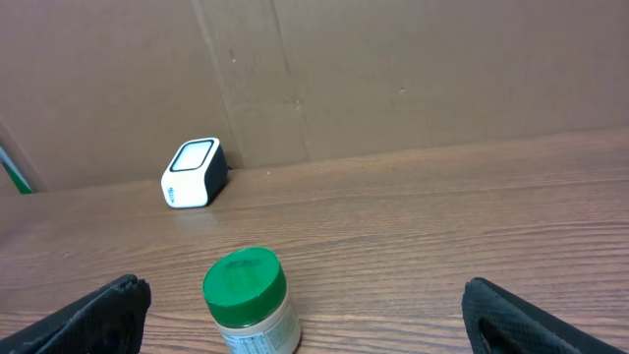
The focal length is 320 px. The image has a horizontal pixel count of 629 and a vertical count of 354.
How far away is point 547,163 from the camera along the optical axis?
46.6 cm

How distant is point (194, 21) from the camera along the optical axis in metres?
0.575

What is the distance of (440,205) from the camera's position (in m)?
0.431

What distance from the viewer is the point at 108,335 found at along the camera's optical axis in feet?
0.260

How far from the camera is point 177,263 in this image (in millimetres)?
437

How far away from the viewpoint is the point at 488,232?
1.193 ft

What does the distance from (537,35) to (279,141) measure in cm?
46.8

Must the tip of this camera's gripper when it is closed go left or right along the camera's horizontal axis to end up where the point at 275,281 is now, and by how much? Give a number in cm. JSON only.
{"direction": "left", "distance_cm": 2.8}

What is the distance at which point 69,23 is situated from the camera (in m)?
0.628

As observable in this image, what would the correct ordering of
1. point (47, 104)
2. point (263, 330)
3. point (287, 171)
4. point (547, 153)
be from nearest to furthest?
1. point (263, 330)
2. point (547, 153)
3. point (287, 171)
4. point (47, 104)

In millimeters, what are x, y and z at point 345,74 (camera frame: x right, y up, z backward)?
(60, 181, -568)

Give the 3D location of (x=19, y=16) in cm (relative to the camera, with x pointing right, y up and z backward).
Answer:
(-59.4, 32.4, -64.4)

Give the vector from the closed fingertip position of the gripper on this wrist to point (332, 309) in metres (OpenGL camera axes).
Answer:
(0.021, -0.097, -0.219)

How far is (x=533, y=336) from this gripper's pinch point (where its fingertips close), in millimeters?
55

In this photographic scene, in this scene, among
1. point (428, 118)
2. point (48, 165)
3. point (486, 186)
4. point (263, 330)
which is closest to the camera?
point (263, 330)

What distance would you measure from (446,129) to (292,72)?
30.0 cm

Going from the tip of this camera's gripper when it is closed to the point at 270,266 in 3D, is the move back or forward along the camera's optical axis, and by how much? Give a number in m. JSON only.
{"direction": "forward", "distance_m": 0.166}

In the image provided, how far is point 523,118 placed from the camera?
1.780 feet

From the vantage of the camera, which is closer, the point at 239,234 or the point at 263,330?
the point at 263,330

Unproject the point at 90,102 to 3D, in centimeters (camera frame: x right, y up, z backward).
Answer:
(-49.6, 16.4, -71.0)

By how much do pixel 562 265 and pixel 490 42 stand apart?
0.358m

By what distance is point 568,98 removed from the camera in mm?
515

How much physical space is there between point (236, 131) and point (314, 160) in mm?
174

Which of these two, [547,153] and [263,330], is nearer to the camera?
[263,330]

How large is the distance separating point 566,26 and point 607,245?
0.341 meters

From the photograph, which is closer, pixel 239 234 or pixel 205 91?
pixel 239 234

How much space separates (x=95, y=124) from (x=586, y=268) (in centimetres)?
90.1
